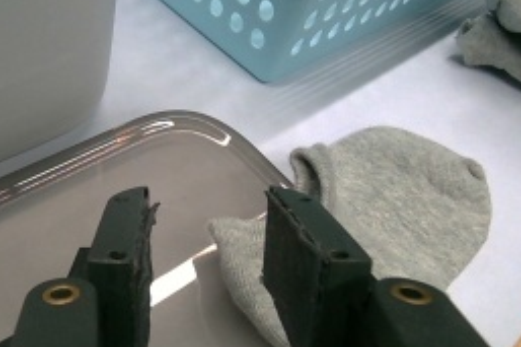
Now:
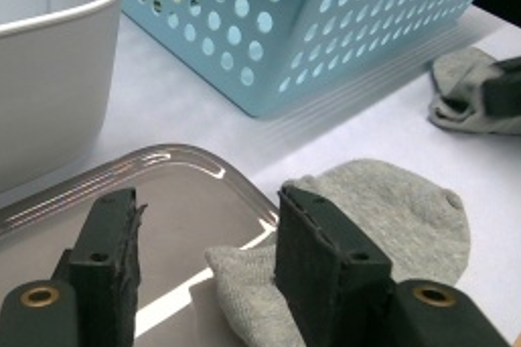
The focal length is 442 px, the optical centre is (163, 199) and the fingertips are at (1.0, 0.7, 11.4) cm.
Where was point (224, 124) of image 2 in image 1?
[232, 90]
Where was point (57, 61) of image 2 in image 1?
[51, 21]
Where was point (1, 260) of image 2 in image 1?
[12, 225]
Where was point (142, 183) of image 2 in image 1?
[146, 151]
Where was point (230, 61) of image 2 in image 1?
[239, 23]
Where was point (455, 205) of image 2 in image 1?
[476, 175]
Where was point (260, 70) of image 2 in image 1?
[271, 31]
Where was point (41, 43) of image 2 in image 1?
[34, 0]
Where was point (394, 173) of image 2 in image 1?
[411, 141]
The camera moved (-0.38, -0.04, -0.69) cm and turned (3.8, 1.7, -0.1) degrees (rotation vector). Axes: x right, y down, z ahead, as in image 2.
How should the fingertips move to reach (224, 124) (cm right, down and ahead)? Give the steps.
Match in image 1: (232, 90)
Lens distortion: small
Without the rotation = (232, 90) rotated by (-3.8, -1.7, 0.1) degrees = (218, 121)
Disparity in x = 218 − 224 = -6 px, too small to triangulate
Estimated depth ≈ 23.6 cm
Right of the camera = (x − centre x) × depth ÷ focal length = (224 − 163) × 23.6 ÷ 442 = 3.3 cm
Down from the camera = (y − centre y) × depth ÷ focal length = (124 − 199) × 23.6 ÷ 442 = -4.0 cm
From the fingertips = (right, down, depth) − fingertips = (3.3, -4.0, 23.6) − (1.0, 0.7, 11.4) = (2.3, -4.7, 12.2) cm
Between the fingers? no
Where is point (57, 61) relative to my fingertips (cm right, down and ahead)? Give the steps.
Match in image 1: (51, 21)
Lens distortion: small
Without the rotation = (51, 21) rotated by (-3.8, -1.7, 0.1) degrees = (40, 53)
Disparity in x = 40 − 57 = -17 px
Pixels from centre = 40 − 163 = -123 px
Depth = (focal length × move right − pixels from centre × move ahead) ÷ disparity = (442 × (-0.38) − (-123) × (-0.69)) ÷ (-17) = (-167.96 − 84.87) ÷ (-17) = -252.83 ÷ (-17) = 14.9 cm
Right of the camera = (x − centre x) × depth ÷ focal length = (57 − 163) × 14.9 ÷ 442 = -3.6 cm
Down from the camera = (y − centre y) × depth ÷ focal length = (61 − 199) × 14.9 ÷ 442 = -4.7 cm
From the fingertips = (right, down, depth) − fingertips = (-3.6, -4.7, 14.9) − (1.0, 0.7, 11.4) = (-4.6, -5.4, 3.5) cm
Between the fingers? no
